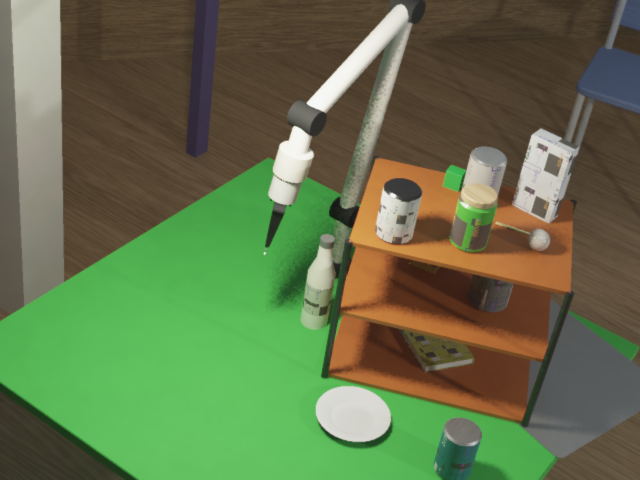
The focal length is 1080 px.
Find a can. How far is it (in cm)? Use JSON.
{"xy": [457, 449], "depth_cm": 203.1}
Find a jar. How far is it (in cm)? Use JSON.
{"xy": [473, 217], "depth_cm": 203.1}
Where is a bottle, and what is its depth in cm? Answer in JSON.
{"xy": [319, 286], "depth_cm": 231.9}
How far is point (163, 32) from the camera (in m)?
4.510
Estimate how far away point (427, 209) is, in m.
2.185
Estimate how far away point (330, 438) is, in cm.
213.8
